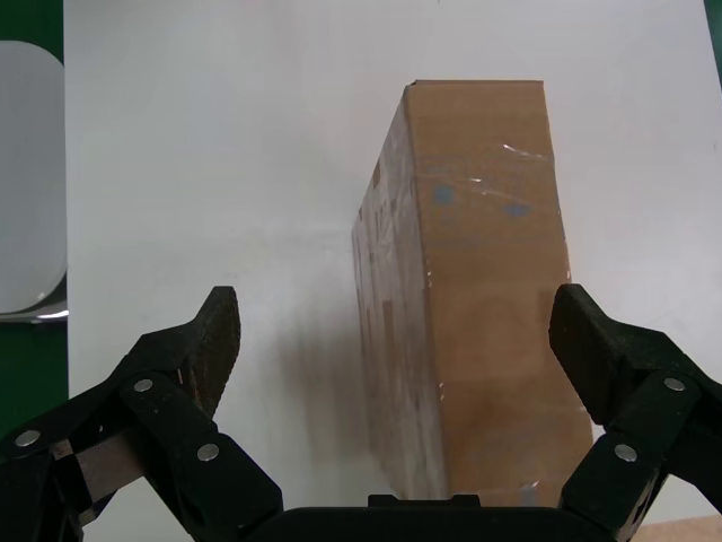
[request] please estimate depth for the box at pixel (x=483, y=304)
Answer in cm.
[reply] 15
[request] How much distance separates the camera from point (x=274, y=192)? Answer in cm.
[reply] 40
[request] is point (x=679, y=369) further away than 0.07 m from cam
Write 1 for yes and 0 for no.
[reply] 1
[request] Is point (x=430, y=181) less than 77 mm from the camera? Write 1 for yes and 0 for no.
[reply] 0
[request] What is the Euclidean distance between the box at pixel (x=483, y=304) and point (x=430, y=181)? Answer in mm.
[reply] 42
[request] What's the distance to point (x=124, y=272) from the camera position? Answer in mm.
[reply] 395
